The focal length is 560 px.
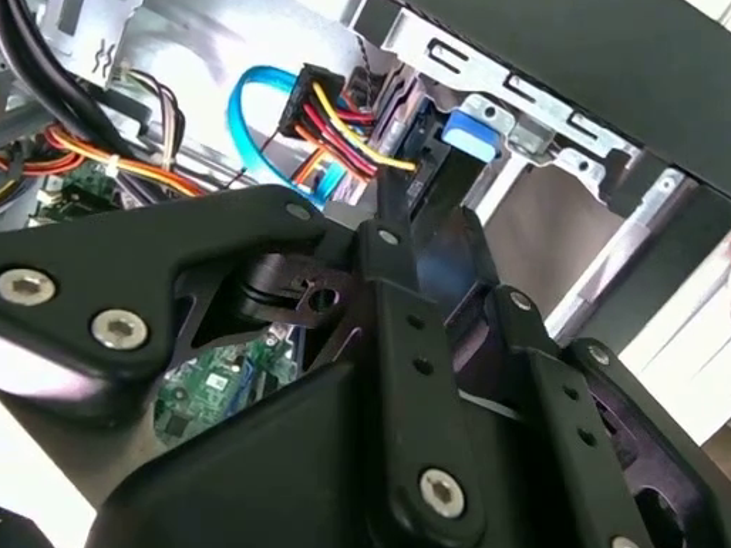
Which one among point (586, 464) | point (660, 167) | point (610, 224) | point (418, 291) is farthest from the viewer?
point (610, 224)

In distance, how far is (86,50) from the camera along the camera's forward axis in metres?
0.254

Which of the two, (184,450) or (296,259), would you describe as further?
(296,259)

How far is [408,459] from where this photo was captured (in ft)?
0.219

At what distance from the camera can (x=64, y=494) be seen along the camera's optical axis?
0.065 meters

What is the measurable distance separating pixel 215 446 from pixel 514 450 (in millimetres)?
45

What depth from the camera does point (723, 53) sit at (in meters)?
0.144

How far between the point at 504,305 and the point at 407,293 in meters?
0.031

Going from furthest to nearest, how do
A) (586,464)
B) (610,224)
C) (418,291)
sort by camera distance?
(610,224) → (418,291) → (586,464)

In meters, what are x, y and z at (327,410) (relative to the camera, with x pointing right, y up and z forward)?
(-0.005, -0.019, 0.078)

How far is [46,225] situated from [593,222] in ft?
0.627

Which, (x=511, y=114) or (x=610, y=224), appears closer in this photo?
(x=511, y=114)

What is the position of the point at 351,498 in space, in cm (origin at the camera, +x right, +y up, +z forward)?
(-0.2, -2.7, 6.8)

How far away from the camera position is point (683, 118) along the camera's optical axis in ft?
0.499

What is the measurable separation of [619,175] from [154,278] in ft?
0.469

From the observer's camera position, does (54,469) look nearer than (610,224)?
Yes

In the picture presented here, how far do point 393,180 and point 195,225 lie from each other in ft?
0.234

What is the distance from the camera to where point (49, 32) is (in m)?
0.249

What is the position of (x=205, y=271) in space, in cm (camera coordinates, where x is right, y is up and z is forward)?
(-2.5, 0.1, 9.0)

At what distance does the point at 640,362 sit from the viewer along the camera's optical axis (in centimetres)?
41.0

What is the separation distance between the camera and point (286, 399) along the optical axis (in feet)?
0.253

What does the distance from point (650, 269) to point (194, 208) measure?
144mm

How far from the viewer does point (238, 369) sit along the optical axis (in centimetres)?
38.5
